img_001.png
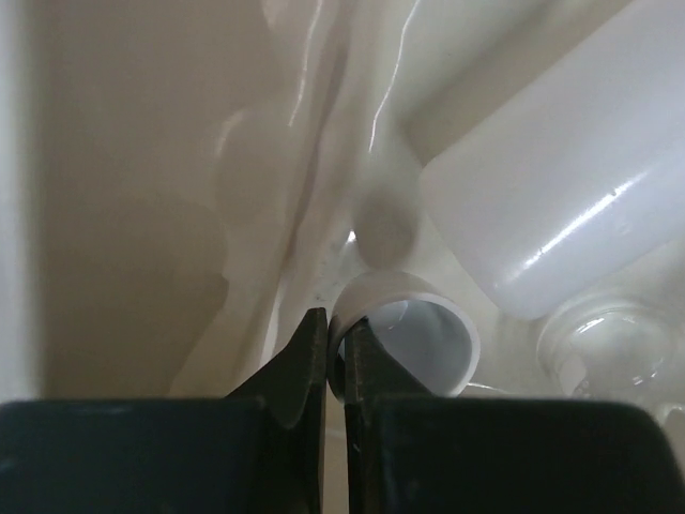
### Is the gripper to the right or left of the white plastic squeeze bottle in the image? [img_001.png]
left

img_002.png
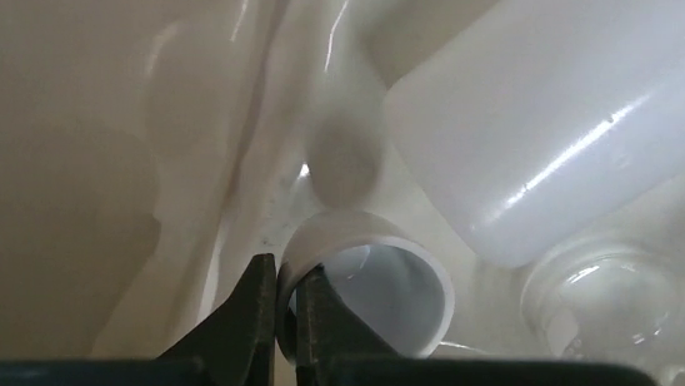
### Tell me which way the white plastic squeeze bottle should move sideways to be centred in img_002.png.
left

